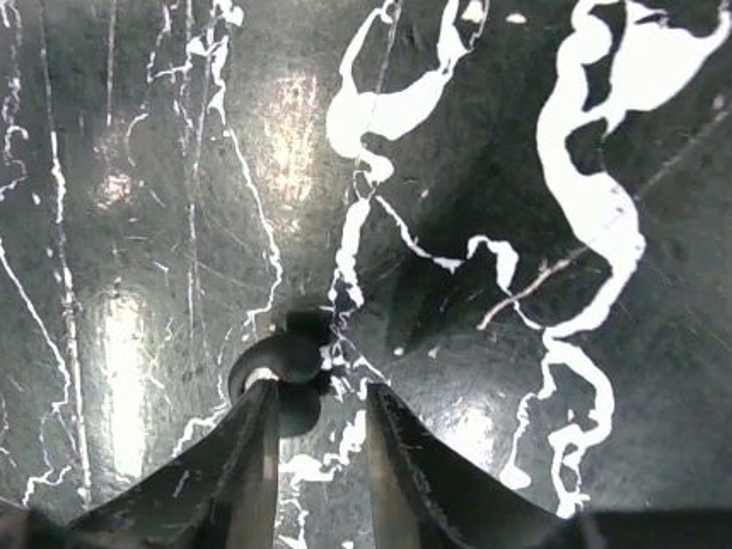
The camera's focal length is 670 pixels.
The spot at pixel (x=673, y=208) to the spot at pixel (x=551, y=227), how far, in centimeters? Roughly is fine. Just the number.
2
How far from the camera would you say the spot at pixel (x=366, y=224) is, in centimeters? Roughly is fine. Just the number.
14
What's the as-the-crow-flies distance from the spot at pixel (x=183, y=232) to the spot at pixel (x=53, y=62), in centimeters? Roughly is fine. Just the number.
5
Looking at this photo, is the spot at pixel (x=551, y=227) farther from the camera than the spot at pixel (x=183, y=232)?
nope
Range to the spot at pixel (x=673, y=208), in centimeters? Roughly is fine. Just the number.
12
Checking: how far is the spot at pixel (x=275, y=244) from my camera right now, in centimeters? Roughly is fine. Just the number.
15
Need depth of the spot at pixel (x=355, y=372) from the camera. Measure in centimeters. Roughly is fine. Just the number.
16
